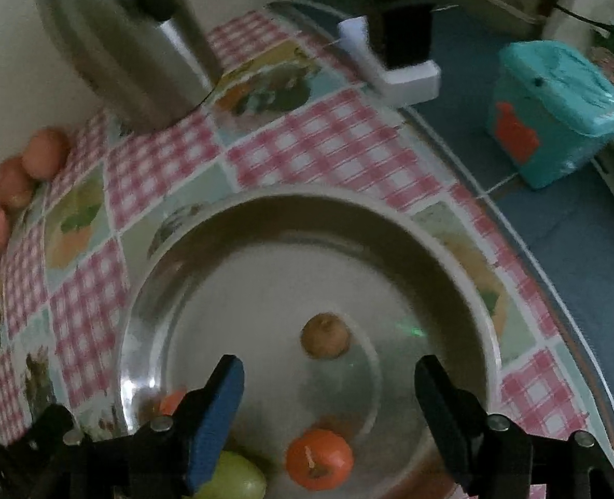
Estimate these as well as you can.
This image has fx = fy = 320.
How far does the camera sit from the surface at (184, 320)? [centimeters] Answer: 20.6 centimeters
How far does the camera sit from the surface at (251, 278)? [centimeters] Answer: 20.7 centimeters
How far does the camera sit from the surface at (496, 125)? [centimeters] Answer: 19.1 centimeters
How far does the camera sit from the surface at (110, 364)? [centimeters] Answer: 21.4 centimeters
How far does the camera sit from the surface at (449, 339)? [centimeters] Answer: 15.5 centimeters
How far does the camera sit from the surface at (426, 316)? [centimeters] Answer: 16.9 centimeters
